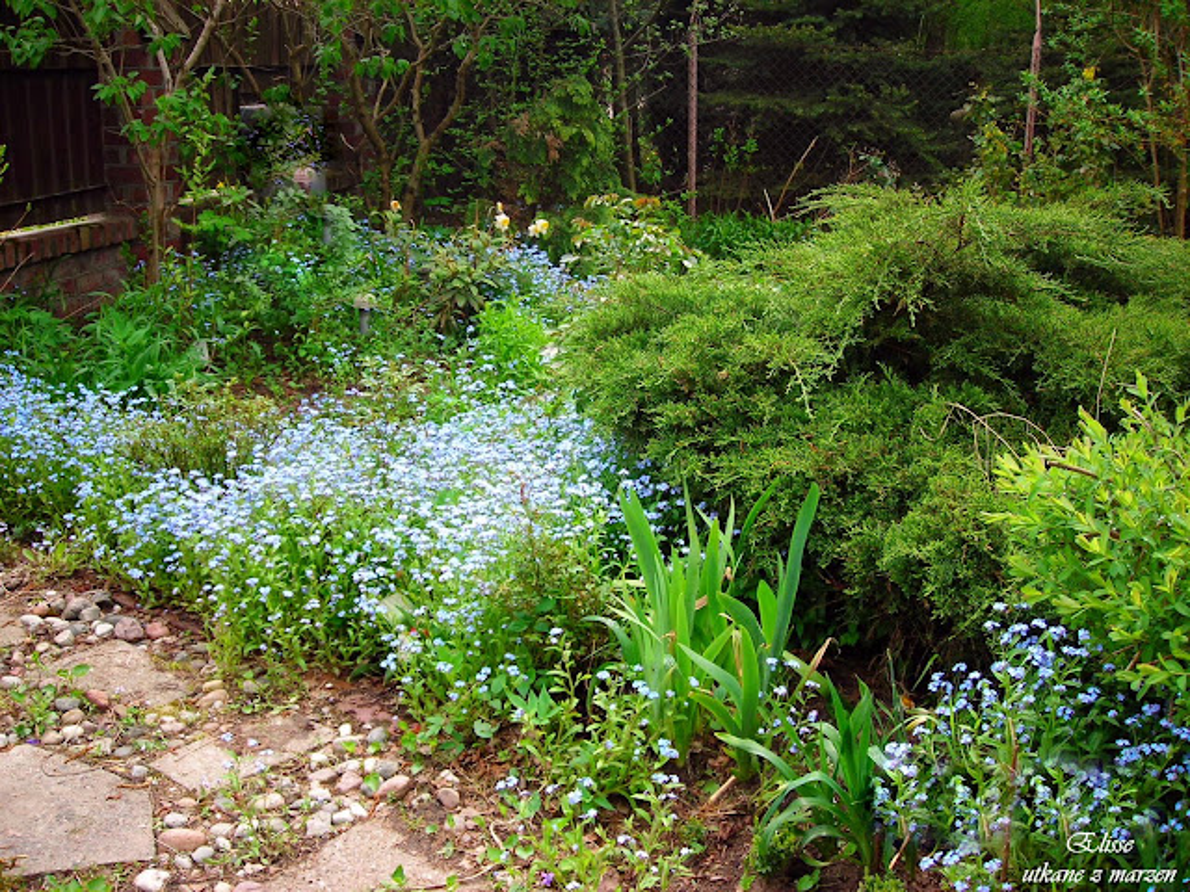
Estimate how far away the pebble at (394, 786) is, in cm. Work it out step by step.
Endpoints: (374, 796), (413, 778)
True size ≈ 11.3 cm
Size in pixels = √((413 - 374)² + (796 - 778)²) = 43 px
Focal length ≈ 1150 px
Distance = focal length × true size / size in pixels = 1150 × 11.3 / 43 = 302.2 cm
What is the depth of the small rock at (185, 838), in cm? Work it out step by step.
Endpoints: (157, 839), (207, 841)
True size ≈ 12.2 cm
Size in pixels = √((207 - 157)² + (841 - 839)²) = 50 px
Distance = focal length × true size / size in pixels = 1150 × 12.2 / 50 = 280.6 cm
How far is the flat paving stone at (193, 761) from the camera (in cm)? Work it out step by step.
Endpoints: (151, 766), (236, 761)
True size ≈ 22.8 cm
Size in pixels = √((236 - 151)² + (766 - 761)²) = 85 px
Distance = focal length × true size / size in pixels = 1150 × 22.8 / 85 = 308.5 cm
